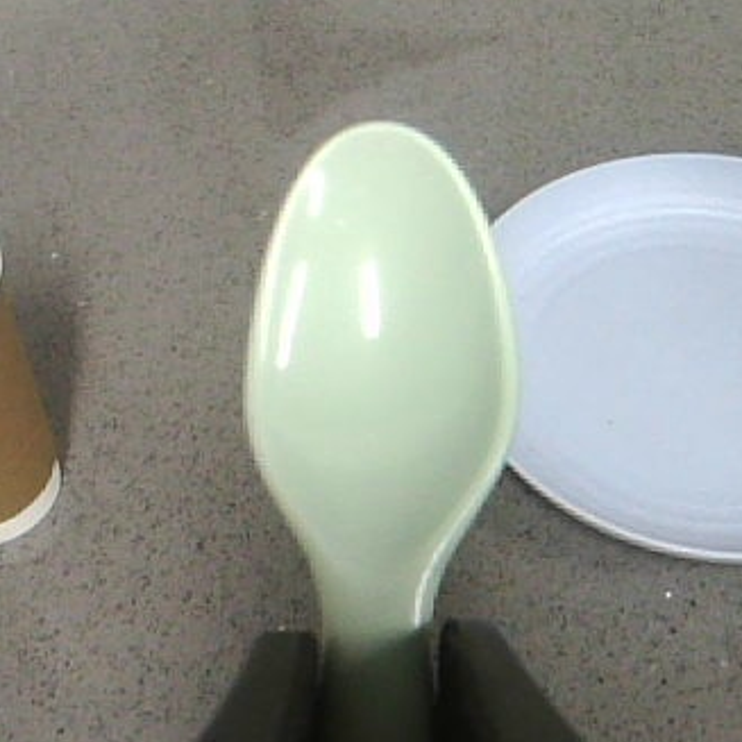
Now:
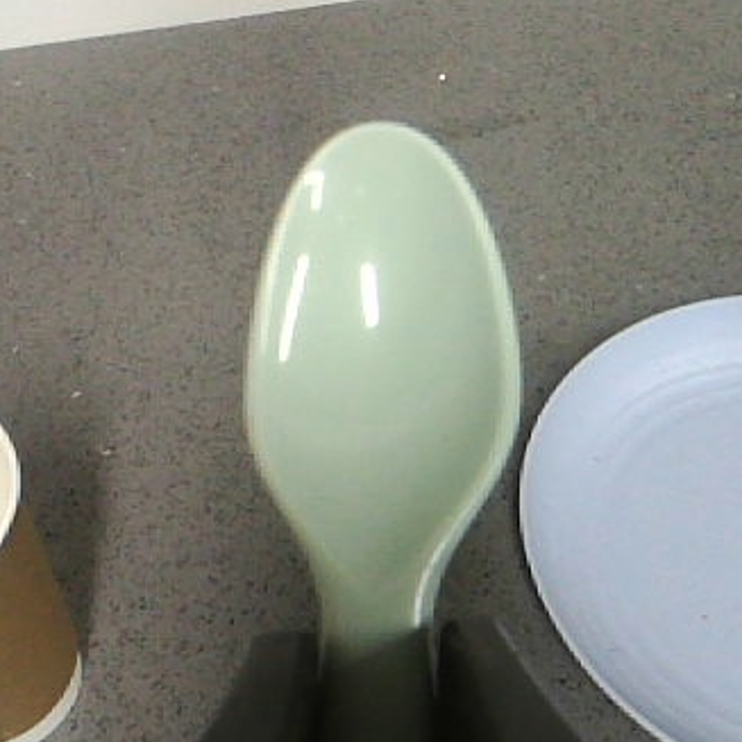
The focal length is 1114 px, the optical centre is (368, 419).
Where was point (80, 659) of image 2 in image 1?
[58, 466]
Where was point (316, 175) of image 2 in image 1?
moved
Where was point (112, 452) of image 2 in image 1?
[87, 303]
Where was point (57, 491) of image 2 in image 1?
[38, 335]
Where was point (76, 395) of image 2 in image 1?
[54, 257]
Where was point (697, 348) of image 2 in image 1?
[613, 202]
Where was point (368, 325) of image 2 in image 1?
moved
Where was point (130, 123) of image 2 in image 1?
[104, 28]
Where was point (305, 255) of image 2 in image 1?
moved
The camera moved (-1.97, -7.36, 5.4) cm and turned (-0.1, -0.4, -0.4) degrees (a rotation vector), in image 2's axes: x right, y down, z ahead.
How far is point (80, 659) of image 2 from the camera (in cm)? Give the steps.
Match in image 1: (58, 466)
Lens distortion: small
Corrected for the turn = (58, 466) rotated by (0.1, 0.4, 0.4) degrees = (66, 462)
Disparity in y = 462 − 659 = -197 px
Pixels from centre = 462 − 419 = 43 px
Depth = (focal length × move down − pixels from centre × move ahead) / disparity = (1114 × (-7.36) − 43 × 5.4) / (-197) = (-8199.04 − 232.2) / (-197) = -8431.24 / (-197) = 42.8 cm
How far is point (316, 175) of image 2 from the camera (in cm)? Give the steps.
Match in image 1: it moved, so can't triangulate
Estimated depth ≈ 14.2 cm
